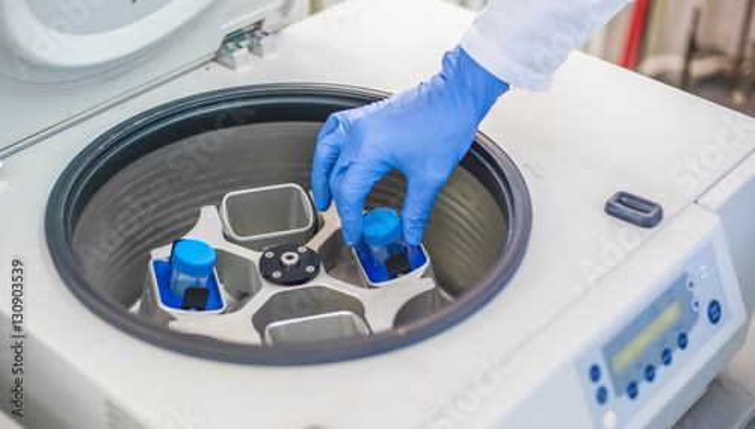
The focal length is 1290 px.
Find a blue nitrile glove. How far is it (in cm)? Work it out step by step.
Position in the image: (403, 144)
Edge pixels: (320, 210), (491, 74)
Size in the image = √((491 - 320)² + (210 - 74)²) = 218 px
Physical size ≈ 17.5 cm
Depth = focal length · physical size / size in the image = 1290 · 17.5 / 218 = 103.6 cm
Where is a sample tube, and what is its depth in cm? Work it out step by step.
Position in the image: (382, 234)
Edge pixels: (378, 209), (384, 265)
Size in the image = √((384 - 378)² + (265 - 209)²) = 56 px
Physical size ≈ 4.5 cm
Depth = focal length · physical size / size in the image = 1290 · 4.5 / 56 = 103.7 cm
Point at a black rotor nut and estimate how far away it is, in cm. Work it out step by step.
Position in the image: (289, 265)
Edge pixels: (260, 265), (319, 263)
Size in the image = √((319 - 260)² + (265 - 263)²) = 59 px
Physical size ≈ 4.6 cm
Depth = focal length · physical size / size in the image = 1290 · 4.6 / 59 = 100.6 cm
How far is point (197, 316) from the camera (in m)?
0.963
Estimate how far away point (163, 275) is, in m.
1.010
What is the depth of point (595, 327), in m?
0.875
